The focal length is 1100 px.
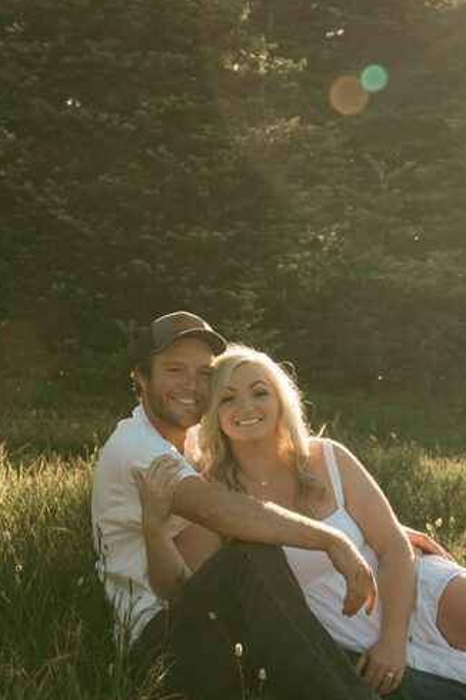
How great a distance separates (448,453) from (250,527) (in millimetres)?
7840

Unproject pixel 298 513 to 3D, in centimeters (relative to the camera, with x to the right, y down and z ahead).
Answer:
(29, 72, 506)

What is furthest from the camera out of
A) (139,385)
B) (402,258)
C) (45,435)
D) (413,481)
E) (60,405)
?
(402,258)

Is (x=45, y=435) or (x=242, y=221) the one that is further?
(x=242, y=221)

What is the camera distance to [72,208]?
17203mm

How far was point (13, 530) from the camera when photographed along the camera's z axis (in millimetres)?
5793

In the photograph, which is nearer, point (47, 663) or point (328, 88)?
point (47, 663)

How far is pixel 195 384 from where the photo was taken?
521 centimetres

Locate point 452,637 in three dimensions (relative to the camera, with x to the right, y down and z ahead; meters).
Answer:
(0.96, 1.24, 5.00)

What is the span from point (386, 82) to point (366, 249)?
14.2 feet

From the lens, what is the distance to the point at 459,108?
2101 cm

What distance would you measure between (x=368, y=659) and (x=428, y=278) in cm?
1431

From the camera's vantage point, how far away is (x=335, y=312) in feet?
60.4

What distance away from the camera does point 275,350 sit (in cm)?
1753

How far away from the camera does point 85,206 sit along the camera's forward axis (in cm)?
1702

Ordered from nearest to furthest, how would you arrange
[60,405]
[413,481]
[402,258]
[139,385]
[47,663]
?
[47,663]
[139,385]
[413,481]
[60,405]
[402,258]

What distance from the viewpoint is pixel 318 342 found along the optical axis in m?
18.4

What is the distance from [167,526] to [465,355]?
1583 centimetres

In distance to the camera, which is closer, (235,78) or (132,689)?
(132,689)

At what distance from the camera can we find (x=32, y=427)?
39.4 feet

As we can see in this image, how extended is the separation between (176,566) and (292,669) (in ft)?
2.37

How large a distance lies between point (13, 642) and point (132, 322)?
1174cm

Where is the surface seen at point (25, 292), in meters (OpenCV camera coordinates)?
(-3.51, -0.97, 18.49)
